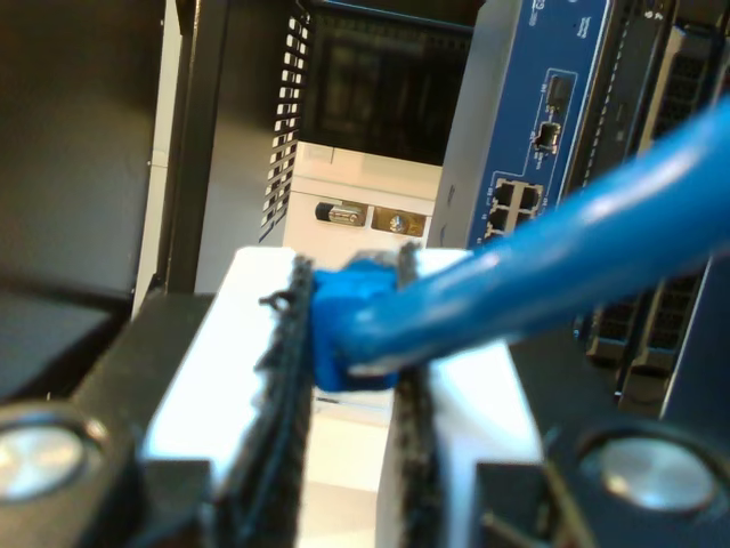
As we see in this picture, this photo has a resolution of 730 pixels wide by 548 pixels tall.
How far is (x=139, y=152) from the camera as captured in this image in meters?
0.906

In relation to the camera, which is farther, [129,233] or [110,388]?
[129,233]

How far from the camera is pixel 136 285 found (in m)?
1.011

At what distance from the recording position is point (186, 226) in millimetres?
397

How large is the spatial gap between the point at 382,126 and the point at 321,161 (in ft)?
1.041

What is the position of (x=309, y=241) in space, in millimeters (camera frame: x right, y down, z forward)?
(-291, -138, 3172)

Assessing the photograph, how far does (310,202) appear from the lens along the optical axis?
3.142 m

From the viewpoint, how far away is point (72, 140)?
695mm

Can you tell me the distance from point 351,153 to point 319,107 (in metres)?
0.244

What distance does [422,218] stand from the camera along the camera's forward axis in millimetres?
3196

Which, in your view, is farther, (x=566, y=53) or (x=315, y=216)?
(x=315, y=216)

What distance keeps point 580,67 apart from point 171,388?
0.347 metres

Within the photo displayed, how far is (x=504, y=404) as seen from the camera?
7.3cm

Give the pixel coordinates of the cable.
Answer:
(549, 262)

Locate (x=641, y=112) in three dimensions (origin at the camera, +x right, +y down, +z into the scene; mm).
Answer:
(141, -84, 368)

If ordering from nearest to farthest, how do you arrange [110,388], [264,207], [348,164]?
[110,388] → [264,207] → [348,164]

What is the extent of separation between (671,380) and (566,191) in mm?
127

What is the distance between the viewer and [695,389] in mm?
403
